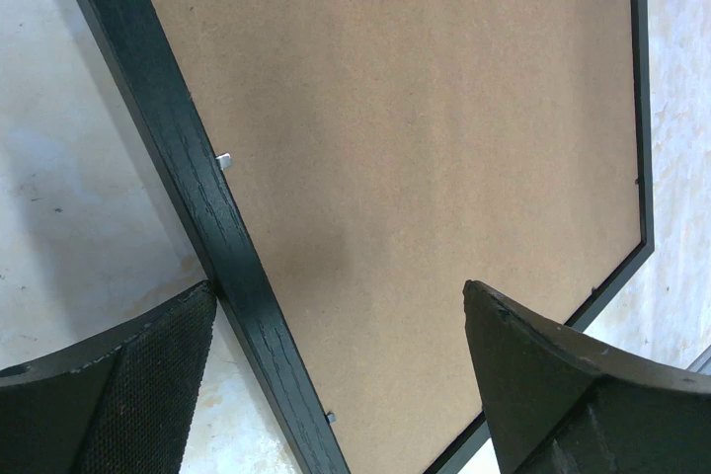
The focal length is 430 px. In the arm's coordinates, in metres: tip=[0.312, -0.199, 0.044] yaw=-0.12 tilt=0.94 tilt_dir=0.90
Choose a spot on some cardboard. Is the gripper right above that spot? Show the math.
Cardboard: pixel (420, 122)
Where the gripper would land: (301, 280)
Gap right in the picture ~ 0.059 m
Gap up in the picture ~ 0.067 m
Picture right, in the arm's axes = (cos(yaw), sin(yaw)) = (cos(-0.12), sin(-0.12)) = (0.993, -0.120)
Picture up, in the arm's axes = (-sin(yaw), cos(yaw)) = (0.120, 0.993)
Move = gap right * picture right + gap up * picture up = 0.059 * (0.993, -0.120) + 0.067 * (0.120, 0.993) = (0.067, 0.059) m
New position = tip + move = (0.312, -0.199) + (0.067, 0.059) = (0.379, -0.140) m
Length of the move = sqrt(0.067**2 + 0.059**2) = 0.089 m
Lined up (within 0.02 m)? 0.089 >= 0.02, so no
